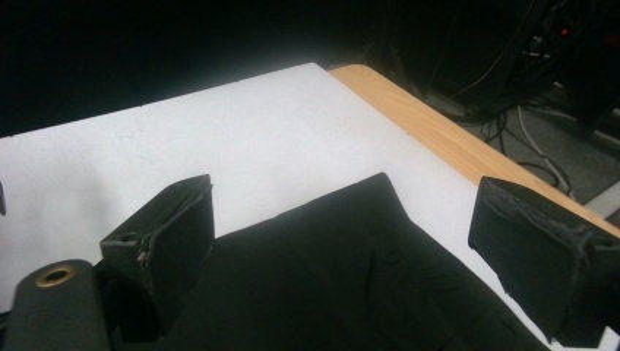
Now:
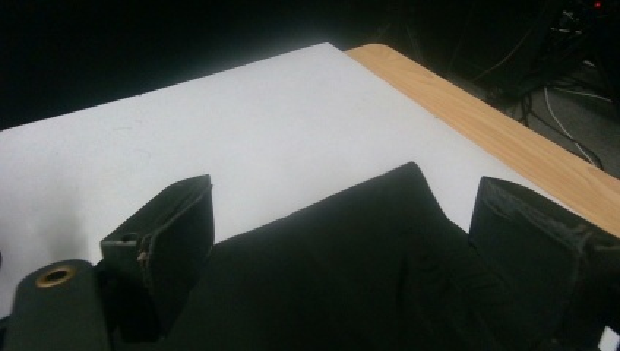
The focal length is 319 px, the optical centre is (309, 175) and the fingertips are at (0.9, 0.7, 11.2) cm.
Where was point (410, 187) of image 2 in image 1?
[380, 195]
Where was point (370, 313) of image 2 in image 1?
[344, 299]
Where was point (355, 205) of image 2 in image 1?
[333, 209]
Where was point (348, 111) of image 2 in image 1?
[330, 126]
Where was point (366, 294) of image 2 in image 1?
[340, 284]
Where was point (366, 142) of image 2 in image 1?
[344, 154]
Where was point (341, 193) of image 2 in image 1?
[321, 198]
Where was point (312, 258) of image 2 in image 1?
[296, 253]
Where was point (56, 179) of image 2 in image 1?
[64, 181]
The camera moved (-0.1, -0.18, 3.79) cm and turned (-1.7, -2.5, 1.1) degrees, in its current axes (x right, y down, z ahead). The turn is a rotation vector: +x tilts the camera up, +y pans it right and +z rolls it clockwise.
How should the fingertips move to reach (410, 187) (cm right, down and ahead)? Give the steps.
Same point in image 1: (380, 195)
Lens distortion: small
Without the rotation = (380, 195) rotated by (1.7, 2.5, -1.1) degrees = (395, 184)
Shift in x = 395 - 410 = -15 px
Pixels from centre = 395 - 309 = 86 px
Depth = (focal length * move right - pixels from centre * move ahead) / shift = (319 * (-0.1) - 86 * 3.79) / (-15) = (-31.9 - 325.94) / (-15) = -357.84 / (-15) = 23.9 cm
Right of the camera = (x - centre x) * depth / focal length = (410 - 309) * 23.9 / 319 = 7.6 cm
Down from the camera = (y - centre y) * depth / focal length = (187 - 175) * 23.9 / 319 = 0.9 cm
From the fingertips = (right, down, depth) - fingertips = (7.6, 0.9, 23.9) - (0.9, 0.7, 11.2) = (6.7, 0.2, 12.7) cm
Between the fingers? no
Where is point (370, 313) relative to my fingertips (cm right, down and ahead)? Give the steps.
Same point in image 1: (344, 299)
Lens distortion: small
Without the rotation = (344, 299) rotated by (1.7, 2.5, -1.1) degrees = (360, 288)
Shift in y = 288 - 313 = -25 px
Pixels from centre = 288 - 175 = 113 px
Depth = (focal length * move down - pixels from centre * move ahead) / shift = (319 * (-0.18) - 113 * 3.79) / (-25) = (-57.42 - 428.27) / (-25) = -485.69 / (-25) = 19.4 cm
Right of the camera = (x - centre x) * depth / focal length = (370 - 309) * 19.4 / 319 = 3.7 cm
Down from the camera = (y - centre y) * depth / focal length = (313 - 175) * 19.4 / 319 = 8.4 cm
From the fingertips = (right, down, depth) - fingertips = (3.7, 8.4, 19.4) - (0.9, 0.7, 11.2) = (2.8, 7.7, 8.2) cm
Between the fingers? no
